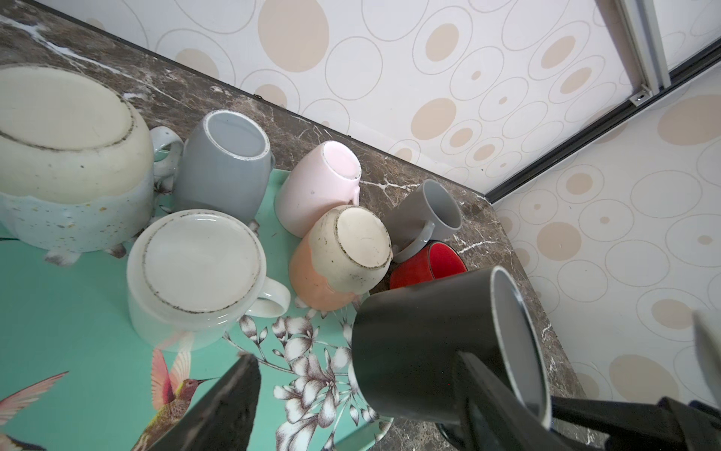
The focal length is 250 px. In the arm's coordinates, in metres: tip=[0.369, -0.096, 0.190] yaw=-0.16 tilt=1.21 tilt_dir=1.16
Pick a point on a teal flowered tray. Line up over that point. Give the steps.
Teal flowered tray: at (66, 329)
Where the gripper would land: (237, 409)
Error right in the picture ≈ -0.127 m
Error up in the picture ≈ 0.038 m
Picture right, in the arm's axes = (cos(yaw), sin(yaw)) = (cos(-0.16), sin(-0.16)) = (0.987, -0.159)
Picture up, in the arm's axes = (-sin(yaw), cos(yaw)) = (0.159, 0.987)
Move = error right * picture right + error up * picture up = -0.127 * (0.987, -0.159) + 0.038 * (0.159, 0.987) = (-0.119, 0.058) m
New position = tip + move = (0.369, -0.096) + (-0.119, 0.058) = (0.250, -0.038) m
Length of the move = sqrt((-0.119)^2 + 0.058^2) = 0.132 m
Lined up before moving (within 0.02 m)? 0.132 >= 0.02, so no
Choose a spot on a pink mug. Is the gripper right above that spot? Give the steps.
Pink mug: at (319, 186)
Where the gripper would land: (237, 409)
Error right in the picture ≈ 0.014 m
Error up in the picture ≈ 0.181 m
Picture right, in the arm's axes = (cos(yaw), sin(yaw)) = (cos(-0.16), sin(-0.16)) = (0.987, -0.159)
Picture up, in the arm's axes = (-sin(yaw), cos(yaw)) = (0.159, 0.987)
Move = error right * picture right + error up * picture up = 0.014 * (0.987, -0.159) + 0.181 * (0.159, 0.987) = (0.043, 0.176) m
New position = tip + move = (0.369, -0.096) + (0.043, 0.176) = (0.412, 0.080) m
Length of the move = sqrt(0.043^2 + 0.176^2) = 0.181 m
Lined up (within 0.02 m)? 0.181 >= 0.02, so no
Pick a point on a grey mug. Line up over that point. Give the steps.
Grey mug: at (426, 218)
Where the gripper would land: (237, 409)
Error right in the picture ≈ 0.164 m
Error up in the picture ≈ 0.197 m
Picture right, in the arm's axes = (cos(yaw), sin(yaw)) = (cos(-0.16), sin(-0.16)) = (0.987, -0.159)
Picture up, in the arm's axes = (-sin(yaw), cos(yaw)) = (0.159, 0.987)
Move = error right * picture right + error up * picture up = 0.164 * (0.987, -0.159) + 0.197 * (0.159, 0.987) = (0.193, 0.168) m
New position = tip + move = (0.369, -0.096) + (0.193, 0.168) = (0.562, 0.072) m
Length of the move = sqrt(0.193^2 + 0.168^2) = 0.256 m
Lined up before moving (within 0.02 m)? 0.256 >= 0.02, so no
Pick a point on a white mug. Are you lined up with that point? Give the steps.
White mug: at (199, 282)
Where the gripper would land: (237, 409)
Error right in the picture ≈ -0.060 m
Error up in the picture ≈ 0.056 m
Picture right, in the arm's axes = (cos(yaw), sin(yaw)) = (cos(-0.16), sin(-0.16)) = (0.987, -0.159)
Picture up, in the arm's axes = (-sin(yaw), cos(yaw)) = (0.159, 0.987)
Move = error right * picture right + error up * picture up = -0.060 * (0.987, -0.159) + 0.056 * (0.159, 0.987) = (-0.050, 0.065) m
New position = tip + move = (0.369, -0.096) + (-0.050, 0.065) = (0.319, -0.031) m
Length of the move = sqrt((-0.050)^2 + 0.065^2) = 0.082 m
Lined up (within 0.02 m)? 0.082 >= 0.02, so no
